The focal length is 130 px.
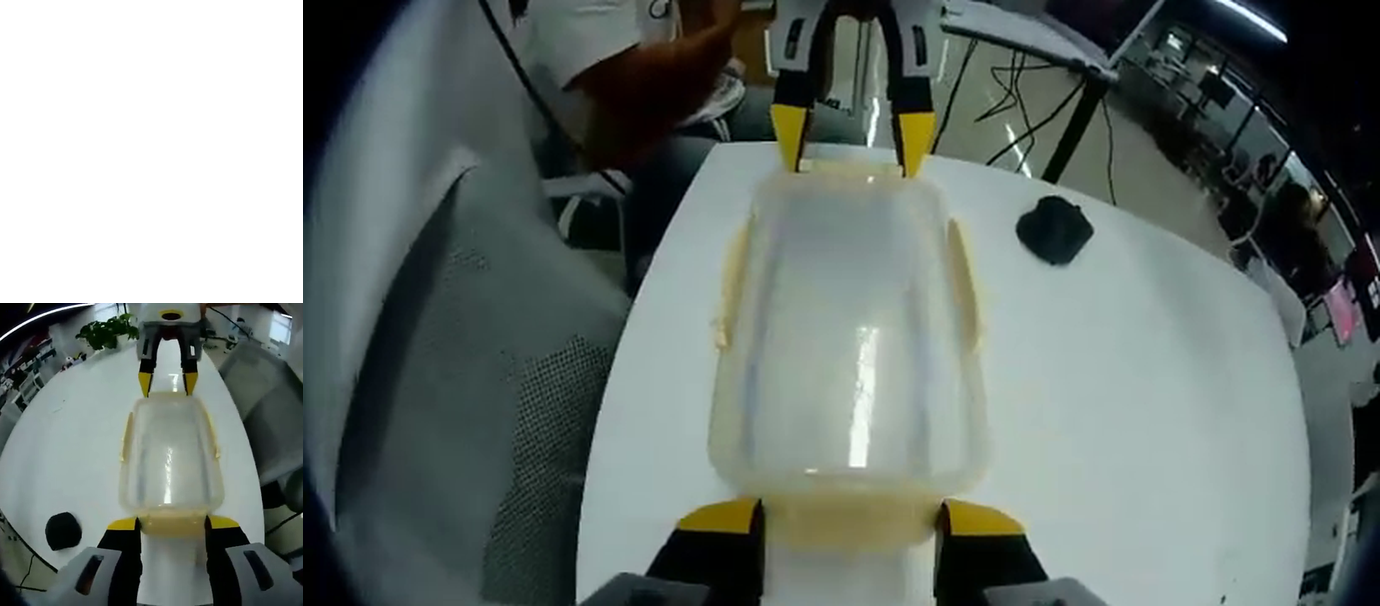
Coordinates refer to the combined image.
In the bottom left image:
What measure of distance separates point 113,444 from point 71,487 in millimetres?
130

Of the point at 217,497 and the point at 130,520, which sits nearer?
the point at 130,520

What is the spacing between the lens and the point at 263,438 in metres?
0.213

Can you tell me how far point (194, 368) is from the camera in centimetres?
17.4

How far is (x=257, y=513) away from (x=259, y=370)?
0.354 meters

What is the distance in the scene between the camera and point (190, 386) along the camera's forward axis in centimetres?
19.3

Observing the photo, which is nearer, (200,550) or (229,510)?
(200,550)

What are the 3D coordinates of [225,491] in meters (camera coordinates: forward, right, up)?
(0.189, 0.119, -0.061)

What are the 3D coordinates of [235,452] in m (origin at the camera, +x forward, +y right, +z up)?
(0.219, 0.158, 0.003)

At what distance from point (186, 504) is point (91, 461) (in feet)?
0.665

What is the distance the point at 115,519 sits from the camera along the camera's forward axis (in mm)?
197

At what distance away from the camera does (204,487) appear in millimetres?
192

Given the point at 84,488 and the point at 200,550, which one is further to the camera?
the point at 84,488

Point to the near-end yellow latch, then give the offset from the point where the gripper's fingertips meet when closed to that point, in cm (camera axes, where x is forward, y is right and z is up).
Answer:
[172,524], offset (-0.9, 0.2, -1.5)

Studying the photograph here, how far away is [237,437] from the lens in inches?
9.24

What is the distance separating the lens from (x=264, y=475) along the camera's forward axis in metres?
0.188

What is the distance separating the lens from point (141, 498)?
0.658 feet

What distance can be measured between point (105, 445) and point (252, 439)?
332 millimetres
